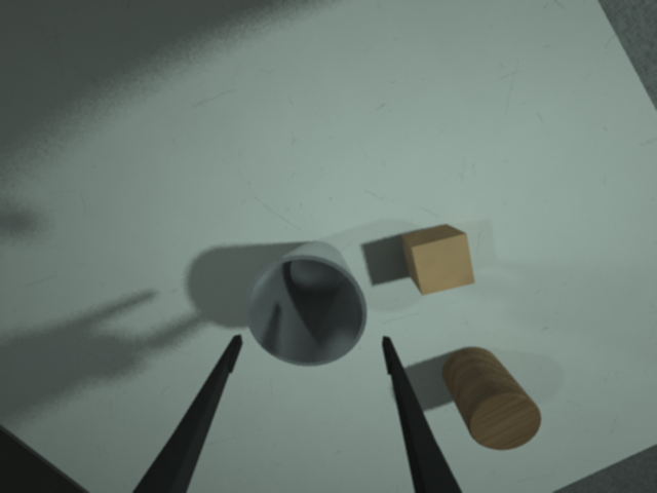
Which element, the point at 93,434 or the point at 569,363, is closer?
the point at 569,363

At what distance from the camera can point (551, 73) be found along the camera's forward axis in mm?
222

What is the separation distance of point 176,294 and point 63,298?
0.13m

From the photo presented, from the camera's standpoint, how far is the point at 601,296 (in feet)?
0.88

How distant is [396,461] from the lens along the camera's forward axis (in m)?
0.33

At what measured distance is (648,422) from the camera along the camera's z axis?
0.30 meters

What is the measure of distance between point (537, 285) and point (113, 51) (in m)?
0.45

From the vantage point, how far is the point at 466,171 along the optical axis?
24.4 centimetres

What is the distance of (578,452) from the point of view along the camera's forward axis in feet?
1.04

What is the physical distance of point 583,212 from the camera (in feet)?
0.81

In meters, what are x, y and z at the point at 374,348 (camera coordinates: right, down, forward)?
(0.050, 0.111, 0.296)

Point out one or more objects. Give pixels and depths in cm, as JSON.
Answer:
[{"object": "block", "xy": [438, 259], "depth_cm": 22.1}, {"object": "cup", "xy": [307, 306], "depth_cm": 25.9}, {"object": "cylinder", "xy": [490, 400], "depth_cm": 22.8}]

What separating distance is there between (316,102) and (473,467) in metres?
0.45

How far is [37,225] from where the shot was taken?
0.28 meters

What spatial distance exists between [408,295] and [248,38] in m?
0.27

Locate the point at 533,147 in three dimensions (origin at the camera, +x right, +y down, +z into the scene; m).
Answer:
(0.179, -0.087, 0.237)

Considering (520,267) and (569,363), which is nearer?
(520,267)

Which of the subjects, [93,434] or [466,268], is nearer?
[466,268]
